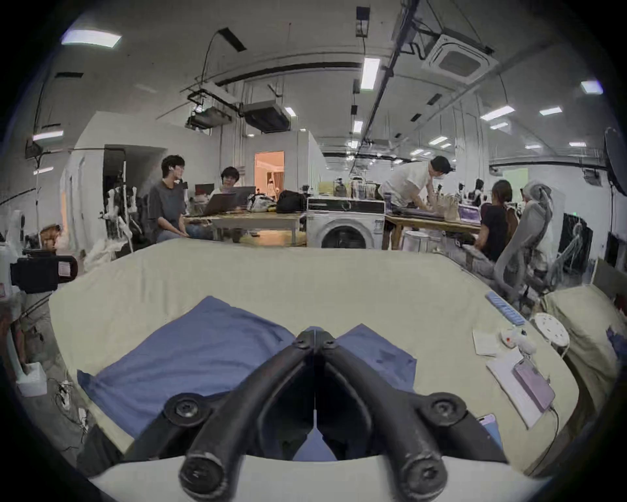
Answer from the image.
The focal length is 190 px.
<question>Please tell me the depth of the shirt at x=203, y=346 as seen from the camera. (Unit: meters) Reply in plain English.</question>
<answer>Maybe 0.321 meters.</answer>
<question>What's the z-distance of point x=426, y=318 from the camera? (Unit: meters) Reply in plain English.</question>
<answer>Depth: 0.435 meters.</answer>
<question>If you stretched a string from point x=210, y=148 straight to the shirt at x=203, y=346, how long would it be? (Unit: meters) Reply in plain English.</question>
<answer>Looks like 6.563 meters.</answer>
